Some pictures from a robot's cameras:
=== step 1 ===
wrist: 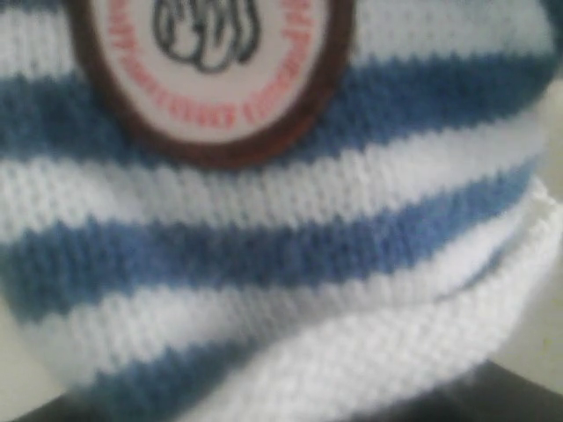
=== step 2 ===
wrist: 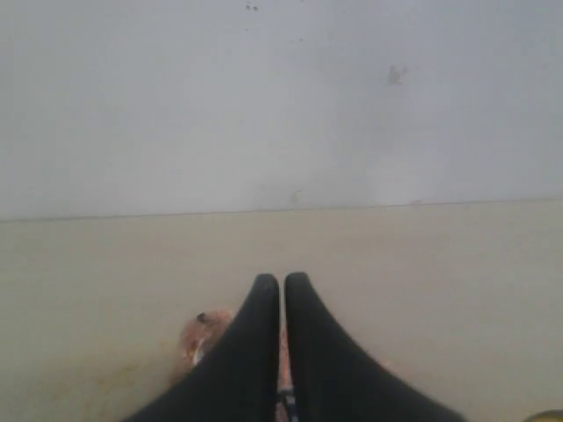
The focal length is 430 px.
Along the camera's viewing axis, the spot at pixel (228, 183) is 0.648 m out.
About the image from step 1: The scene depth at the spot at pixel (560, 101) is 0.159 m.
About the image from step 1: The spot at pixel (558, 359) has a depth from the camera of 0.162 m.
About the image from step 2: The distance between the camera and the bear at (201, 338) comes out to 0.368 m.
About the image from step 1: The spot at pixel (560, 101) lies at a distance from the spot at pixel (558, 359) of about 0.095 m.
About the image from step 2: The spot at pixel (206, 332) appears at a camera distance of 0.369 m.
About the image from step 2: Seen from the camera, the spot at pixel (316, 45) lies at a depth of 0.547 m.
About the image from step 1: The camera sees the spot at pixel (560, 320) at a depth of 0.161 m.
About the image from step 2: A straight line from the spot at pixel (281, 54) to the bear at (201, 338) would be 0.354 m long.
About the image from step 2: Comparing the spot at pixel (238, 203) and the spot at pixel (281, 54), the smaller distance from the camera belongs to the spot at pixel (281, 54).
